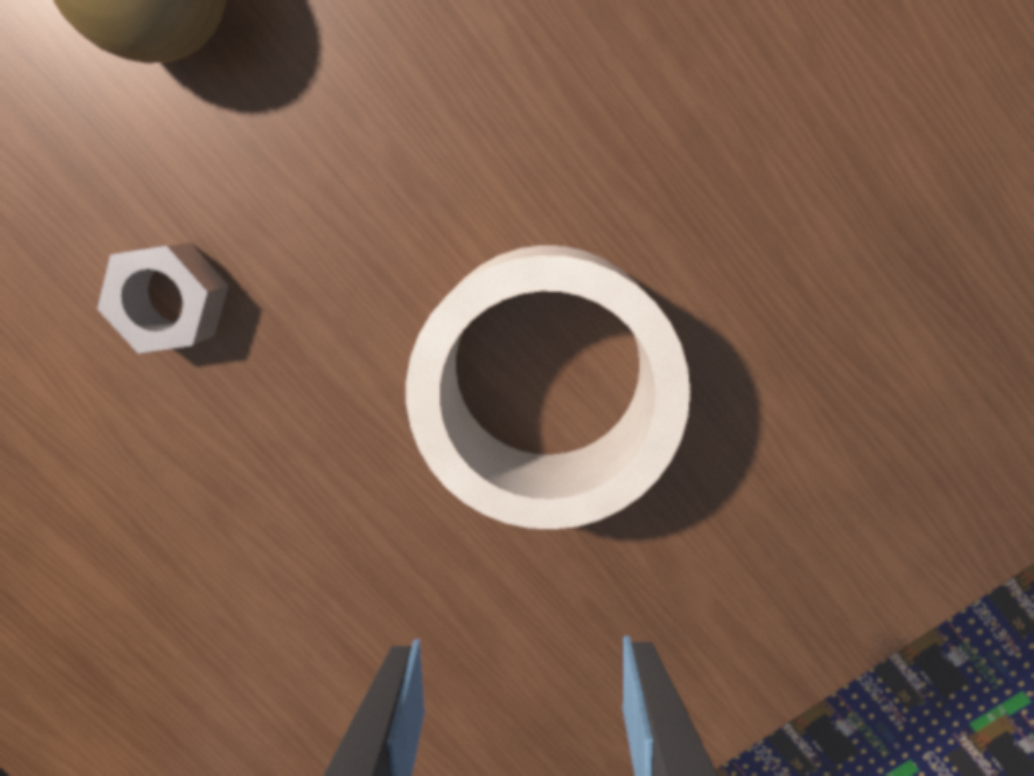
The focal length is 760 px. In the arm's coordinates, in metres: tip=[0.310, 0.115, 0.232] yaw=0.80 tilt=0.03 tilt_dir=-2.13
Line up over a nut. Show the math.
Nut: pixel (138, 307)
Spot straight below the gripper: (539, 381)
Offset right in the picture ≈ -0.160 m
Offset up in the picture ≈ 0.036 m
Picture right, in the arm's axes = (cos(yaw), sin(yaw)) = (cos(0.80), sin(0.80)) = (0.697, 0.717)
Picture up, in the arm's axes = (-sin(yaw), cos(yaw)) = (-0.717, 0.697)
Move = offset right × picture right + offset up × picture up = -0.160 × (0.697, 0.717) + 0.036 × (-0.717, 0.697) = (-0.137, -0.090) m
Goal = tip + move = (0.310, 0.115) + (-0.137, -0.090) = (0.173, 0.025) m
Distance to move = √((-0.137)² + (-0.090)²) = 0.164 m
Lined up before moving (within 0.02 m)? 0.164 ≥ 0.02, so no
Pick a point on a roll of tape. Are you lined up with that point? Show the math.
Roll of tape: pixel (548, 477)
Spot straight below the gripper: (539, 381)
Offset right in the picture ≈ 0.003 m
Offset up in the picture ≈ -0.032 m
Picture right, in the arm's axes = (cos(yaw), sin(yaw)) = (cos(0.80), sin(0.80)) = (0.697, 0.717)
Picture up, in the arm's axes = (-sin(yaw), cos(yaw)) = (-0.717, 0.697)
Move = offset right × picture right + offset up × picture up = 0.003 × (0.697, 0.717) + (-0.032) × (-0.717, 0.697) = (0.025, -0.020) m
Goal = tip + move = (0.310, 0.115) + (0.025, -0.020) = (0.335, 0.095) m
Distance to move = √(0.025² + (-0.020)²) = 0.032 m
Lined up (within 0.02 m)? 0.032 ≥ 0.02, so no
